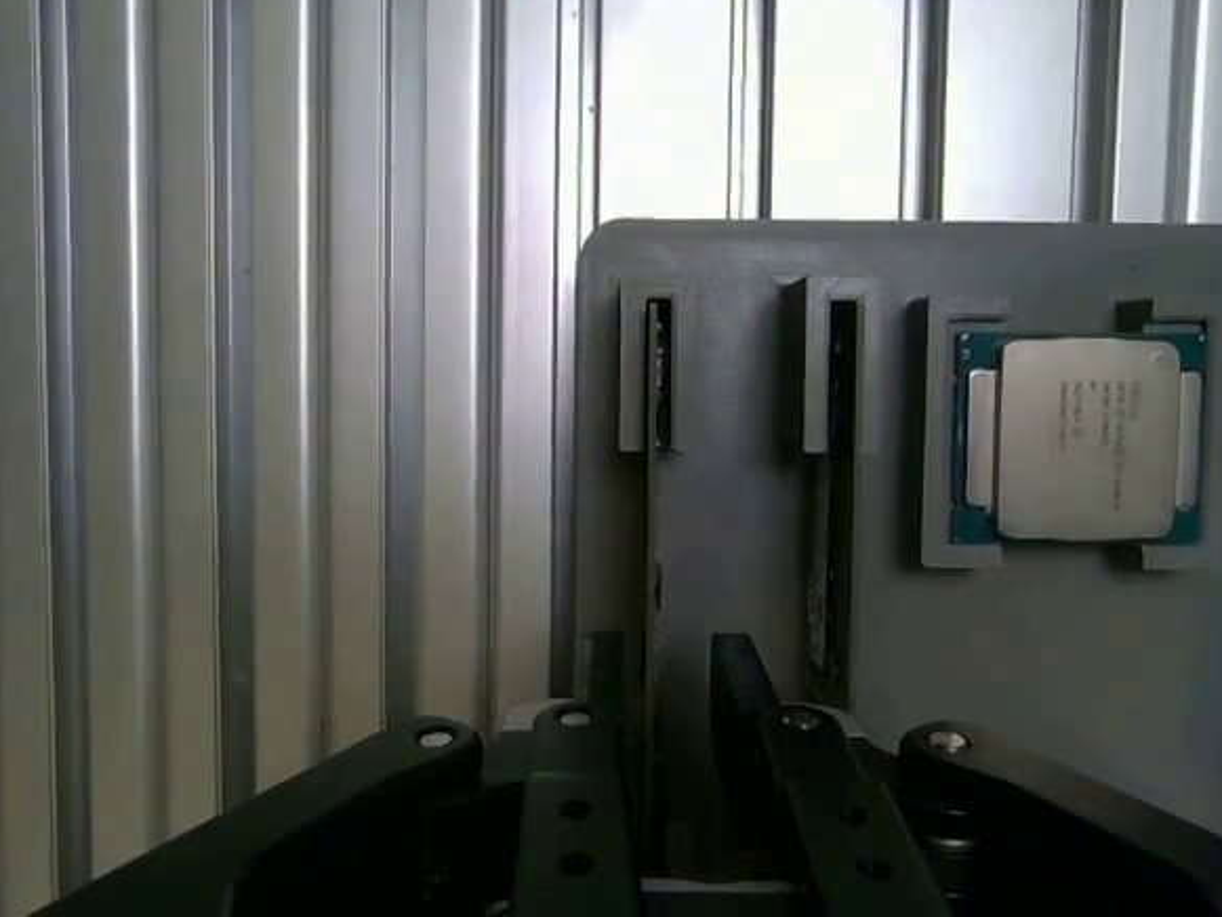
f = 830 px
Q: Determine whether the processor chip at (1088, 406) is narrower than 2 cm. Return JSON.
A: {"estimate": false}
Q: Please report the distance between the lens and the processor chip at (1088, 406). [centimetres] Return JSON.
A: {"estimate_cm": 17.1}
